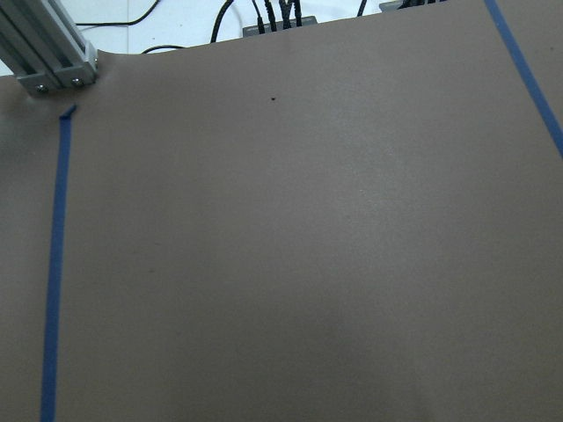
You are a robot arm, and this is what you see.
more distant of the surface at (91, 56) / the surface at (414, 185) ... The surface at (91, 56)
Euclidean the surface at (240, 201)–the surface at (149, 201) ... 7 cm
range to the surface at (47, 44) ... 33 cm
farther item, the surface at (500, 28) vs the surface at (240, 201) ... The surface at (500, 28)
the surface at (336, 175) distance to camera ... 32 cm
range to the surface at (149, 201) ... 32 cm
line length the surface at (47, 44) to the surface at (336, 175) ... 26 cm
